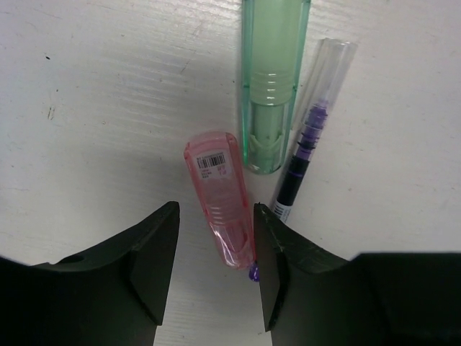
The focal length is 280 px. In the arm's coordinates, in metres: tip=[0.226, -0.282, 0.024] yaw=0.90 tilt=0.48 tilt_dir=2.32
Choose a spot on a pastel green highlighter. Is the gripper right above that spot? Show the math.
Pastel green highlighter: pixel (274, 23)
Where the gripper would land: (214, 207)
Gap right in the image ≈ 0.025 m
Gap up in the image ≈ 0.085 m
Image right, in the arm's axes = (cos(yaw), sin(yaw)) = (cos(0.90), sin(0.90)) = (0.622, 0.783)
Image up, in the arm's axes = (-sin(yaw), cos(yaw)) = (-0.783, 0.622)
Move = gap right × image right + gap up × image up = 0.025 × (0.622, 0.783) + 0.085 × (-0.783, 0.622) = (-0.051, 0.072) m
Target = tip + move = (0.226, -0.282) + (-0.051, 0.072) = (0.175, -0.210) m
Distance to move = √((-0.051)² + 0.072²) = 0.088 m
Lined up (within 0.02 m)? 0.088 ≥ 0.02, so no
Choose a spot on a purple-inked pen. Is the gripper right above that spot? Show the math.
Purple-inked pen: pixel (335, 53)
Where the gripper would land: (214, 207)
Gap right in the image ≈ 0.057 m
Gap up in the image ≈ 0.075 m
Image right, in the arm's axes = (cos(yaw), sin(yaw)) = (cos(0.90), sin(0.90)) = (0.622, 0.783)
Image up, in the arm's axes = (-sin(yaw), cos(yaw)) = (-0.783, 0.622)
Move = gap right × image right + gap up × image up = 0.057 × (0.622, 0.783) + 0.075 × (-0.783, 0.622) = (-0.023, 0.091) m
Target = tip + move = (0.226, -0.282) + (-0.023, 0.091) = (0.203, -0.191) m
Distance to move = √((-0.023)² + 0.091²) = 0.094 m
Lined up (within 0.02 m)? 0.094 ≥ 0.02, so no
